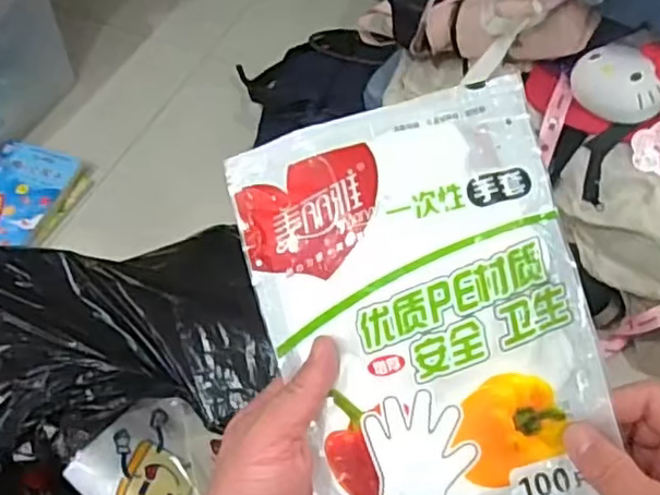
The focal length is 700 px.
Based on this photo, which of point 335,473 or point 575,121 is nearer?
point 335,473

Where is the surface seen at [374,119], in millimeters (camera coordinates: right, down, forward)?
(23, -64, 353)

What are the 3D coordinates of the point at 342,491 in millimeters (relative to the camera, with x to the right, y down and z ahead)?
(6, 123, 344)

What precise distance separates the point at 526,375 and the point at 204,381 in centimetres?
44.3

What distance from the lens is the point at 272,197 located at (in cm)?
35.4

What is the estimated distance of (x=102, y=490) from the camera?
702 millimetres

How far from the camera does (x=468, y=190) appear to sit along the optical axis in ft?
1.134

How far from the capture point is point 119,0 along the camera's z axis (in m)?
1.522

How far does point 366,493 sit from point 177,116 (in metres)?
1.050

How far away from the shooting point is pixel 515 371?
330mm

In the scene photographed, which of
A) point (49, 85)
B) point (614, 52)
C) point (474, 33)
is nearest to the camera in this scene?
point (614, 52)

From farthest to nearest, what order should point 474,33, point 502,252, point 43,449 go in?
1. point 474,33
2. point 43,449
3. point 502,252

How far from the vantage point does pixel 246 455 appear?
317 millimetres

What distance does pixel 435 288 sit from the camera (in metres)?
0.336

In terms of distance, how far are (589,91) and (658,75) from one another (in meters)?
0.083

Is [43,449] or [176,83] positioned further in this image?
[176,83]

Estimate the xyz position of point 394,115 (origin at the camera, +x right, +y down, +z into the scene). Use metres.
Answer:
(0.032, -0.066, 0.353)

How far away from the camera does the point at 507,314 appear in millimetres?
331

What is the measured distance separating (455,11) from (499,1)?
69mm

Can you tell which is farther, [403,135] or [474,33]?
[474,33]

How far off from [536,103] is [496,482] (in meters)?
0.692

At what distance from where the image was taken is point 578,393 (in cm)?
32.9

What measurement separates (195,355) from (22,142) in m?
0.690
